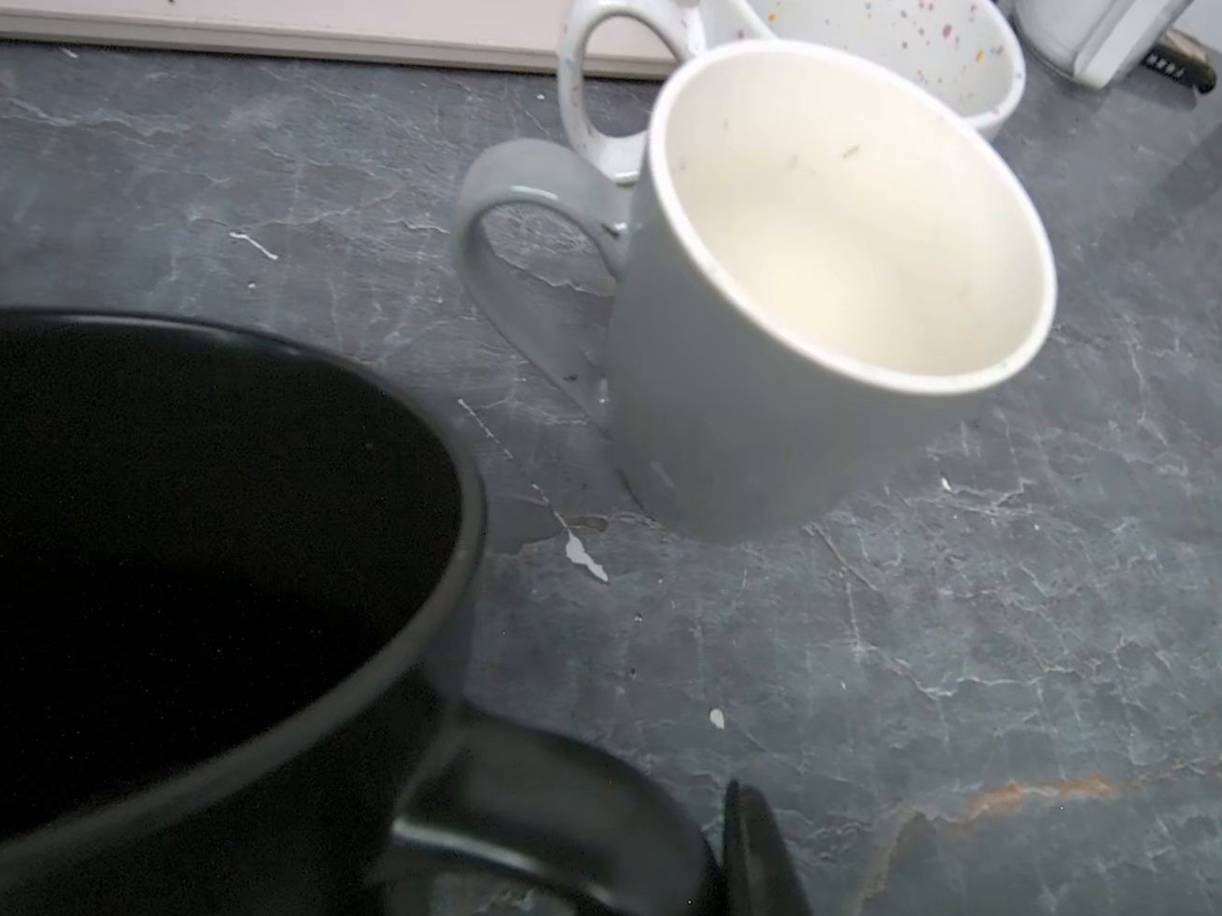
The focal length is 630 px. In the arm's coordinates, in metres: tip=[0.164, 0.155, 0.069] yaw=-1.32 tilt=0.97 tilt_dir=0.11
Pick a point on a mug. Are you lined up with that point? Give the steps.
Mug: at (828, 249)
Where the gripper would land if lowered vertically: (678, 824)
Gap right in the image ~ 0.039 m
Gap up in the image ~ 0.121 m
Image right, in the arm's axes = (cos(yaw), sin(yaw)) = (cos(-1.32), sin(-1.32)) = (0.248, -0.969)
Image up, in the arm's axes = (-sin(yaw), cos(yaw)) = (0.969, 0.248)
Move = gap right * image right + gap up * image up = 0.039 * (0.248, -0.969) + 0.121 * (0.969, 0.248) = (0.127, -0.008) m
New position = tip + move = (0.164, 0.155) + (0.127, -0.008) = (0.291, 0.147) m
Distance to move = sqrt(0.127**2 + (-0.008)**2) = 0.127 m
Lined up (within 0.02 m)? 0.127 >= 0.02, so no
